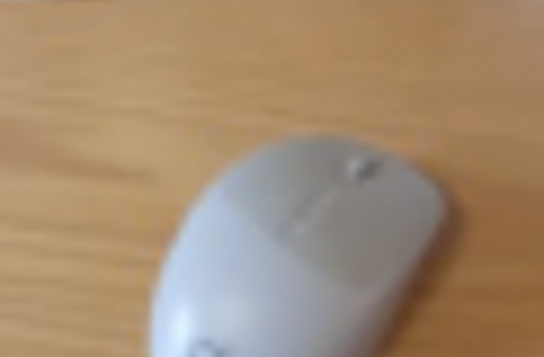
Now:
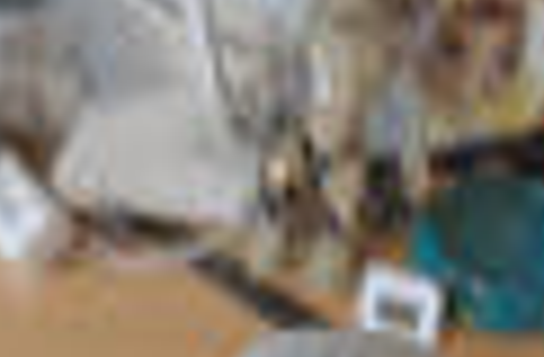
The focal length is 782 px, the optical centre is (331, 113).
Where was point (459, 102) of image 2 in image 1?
out of view
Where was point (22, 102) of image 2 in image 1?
out of view
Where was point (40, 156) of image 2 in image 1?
out of view
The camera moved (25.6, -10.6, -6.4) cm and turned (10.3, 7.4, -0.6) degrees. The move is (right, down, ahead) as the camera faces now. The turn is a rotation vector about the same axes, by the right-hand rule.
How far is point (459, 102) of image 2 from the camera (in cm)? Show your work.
In image 1: out of view, so can't triangulate
Depth by eye ≈ 53.6 cm
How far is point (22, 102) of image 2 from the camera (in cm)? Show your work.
In image 1: out of view, so can't triangulate
Depth by eye ≈ 53.8 cm
